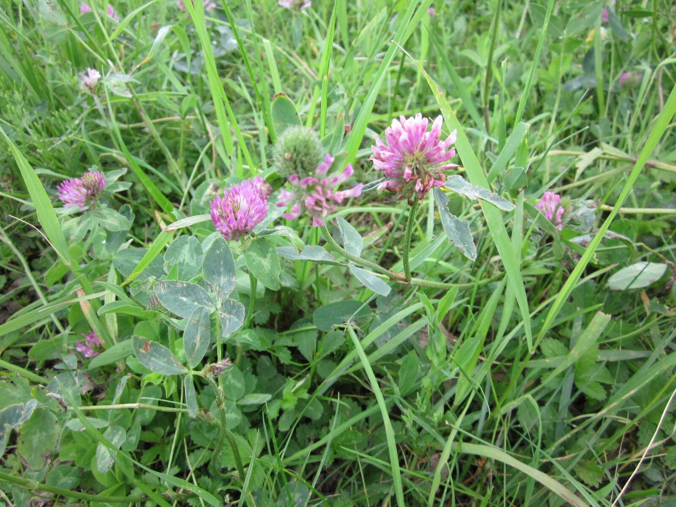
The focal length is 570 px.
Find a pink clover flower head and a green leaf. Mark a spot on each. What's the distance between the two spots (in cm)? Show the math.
Pink clover flower head: pixel (413, 156), depth ≈ 18.7 cm
Green leaf: pixel (455, 227), depth ≈ 19.9 cm
Gap across the image ≈ 2.8 cm
Depth gap = 19.9 − 18.7 = 1.2 cm
Straight-line distance = √(gap across the image² + depth gap²) = √(2.8² + 1.2²) = 3.0 cm
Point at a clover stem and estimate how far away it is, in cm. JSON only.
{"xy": [408, 238], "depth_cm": 20.6}
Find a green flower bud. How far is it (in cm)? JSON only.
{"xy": [298, 152], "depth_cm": 16.8}
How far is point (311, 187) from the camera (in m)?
0.17
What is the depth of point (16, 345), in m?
0.27
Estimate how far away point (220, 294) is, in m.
0.20
